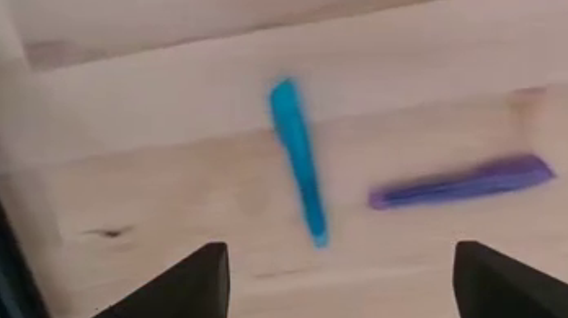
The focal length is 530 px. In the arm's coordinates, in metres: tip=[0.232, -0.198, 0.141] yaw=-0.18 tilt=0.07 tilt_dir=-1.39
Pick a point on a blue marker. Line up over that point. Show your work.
Blue marker: at (284, 98)
Where the gripper would land: (312, 87)
Offset right in the picture ≈ -0.013 m
Offset up in the picture ≈ -0.004 m
Picture right, in the arm's axes = (cos(yaw), sin(yaw)) = (cos(-0.18), sin(-0.18)) = (0.984, -0.179)
Picture up, in the arm's axes = (-sin(yaw), cos(yaw)) = (0.179, 0.984)
Move = offset right × picture right + offset up × picture up = -0.013 × (0.984, -0.179) + (-0.004) × (0.179, 0.984) = (-0.014, -0.002) m
Target = tip + move = (0.232, -0.198) + (-0.014, -0.002) = (0.218, -0.200) m
Length of the move = √((-0.014)² + (-0.002)²) = 0.014 m
Lined up before moving (within 0.02 m)? 0.014 < 0.02, so yes
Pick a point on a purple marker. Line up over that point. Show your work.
Purple marker: at (519, 172)
Where the gripper would land: (312, 87)
Offset right in the picture ≈ 0.100 m
Offset up in the picture ≈ -0.039 m
Picture right, in the arm's axes = (cos(yaw), sin(yaw)) = (cos(-0.18), sin(-0.18)) = (0.984, -0.179)
Picture up, in the arm's axes = (-sin(yaw), cos(yaw)) = (0.179, 0.984)
Move = offset right × picture right + offset up × picture up = 0.100 × (0.984, -0.179) + (-0.039) × (0.179, 0.984) = (0.091, -0.056) m
Target = tip + move = (0.232, -0.198) + (0.091, -0.056) = (0.323, -0.254) m
Length of the move = √(0.091² + (-0.056)²) = 0.107 m
Lined up before moving (within 0.02 m)? 0.107 ≥ 0.02, so no
